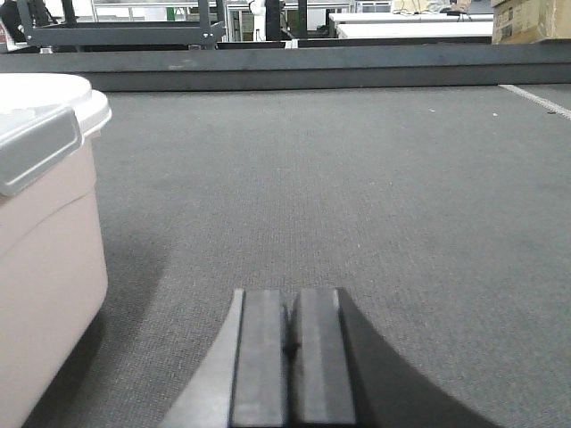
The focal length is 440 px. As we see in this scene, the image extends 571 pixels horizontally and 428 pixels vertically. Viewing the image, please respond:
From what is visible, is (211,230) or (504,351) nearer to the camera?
(504,351)

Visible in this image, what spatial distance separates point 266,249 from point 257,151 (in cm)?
25.9

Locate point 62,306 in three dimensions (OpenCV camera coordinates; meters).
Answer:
(-0.124, 0.060, 0.247)

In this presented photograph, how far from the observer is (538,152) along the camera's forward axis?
57.9cm

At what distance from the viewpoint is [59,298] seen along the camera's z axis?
244 millimetres

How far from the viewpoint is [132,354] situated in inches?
11.12

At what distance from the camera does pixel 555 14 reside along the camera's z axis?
893 mm

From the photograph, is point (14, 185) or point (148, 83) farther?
point (148, 83)

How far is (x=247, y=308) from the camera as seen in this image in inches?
4.05

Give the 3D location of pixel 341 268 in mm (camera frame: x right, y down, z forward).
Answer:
(45, 58, 359)

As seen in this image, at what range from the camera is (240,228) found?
425mm

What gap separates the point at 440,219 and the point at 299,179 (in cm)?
17.3

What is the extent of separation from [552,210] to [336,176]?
8.84 inches

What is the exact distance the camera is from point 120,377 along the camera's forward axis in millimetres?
266

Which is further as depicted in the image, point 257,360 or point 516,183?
point 516,183

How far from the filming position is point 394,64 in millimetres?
938

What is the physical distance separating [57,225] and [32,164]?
2.32 inches
